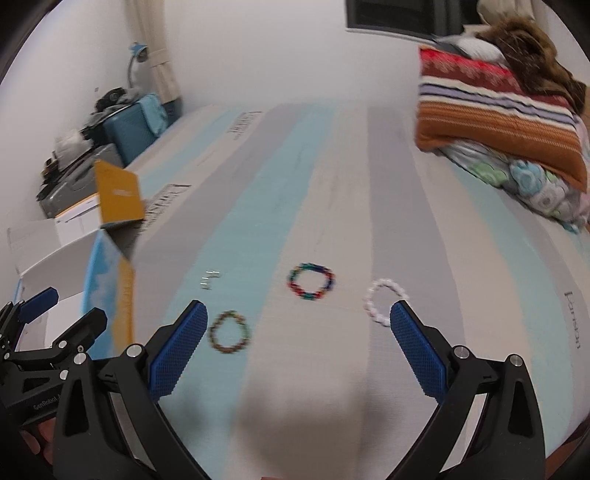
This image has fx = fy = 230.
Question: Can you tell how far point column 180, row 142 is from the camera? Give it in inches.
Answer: 32.4

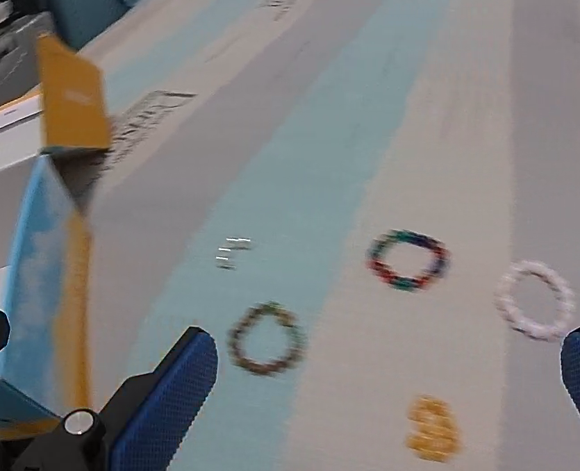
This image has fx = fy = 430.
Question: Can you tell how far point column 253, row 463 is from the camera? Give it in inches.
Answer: 10.8

